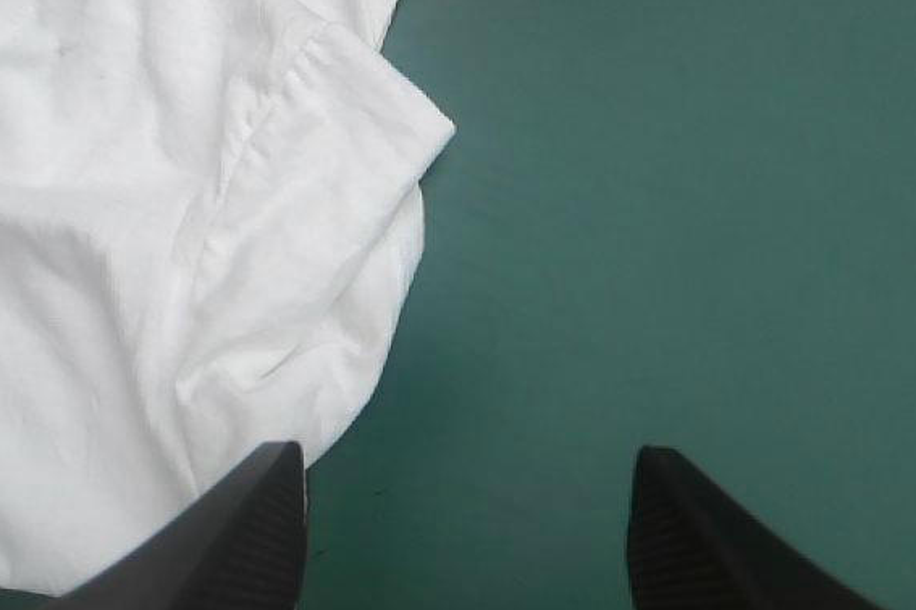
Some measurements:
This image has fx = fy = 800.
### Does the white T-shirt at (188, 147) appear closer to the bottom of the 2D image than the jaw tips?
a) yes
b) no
b) no

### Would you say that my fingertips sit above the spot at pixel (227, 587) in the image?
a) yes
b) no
a) yes

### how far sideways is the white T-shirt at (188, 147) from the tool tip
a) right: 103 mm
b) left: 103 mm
b) left: 103 mm

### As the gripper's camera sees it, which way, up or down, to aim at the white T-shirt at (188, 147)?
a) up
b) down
a) up

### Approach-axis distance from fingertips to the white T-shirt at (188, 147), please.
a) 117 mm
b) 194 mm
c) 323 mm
b) 194 mm

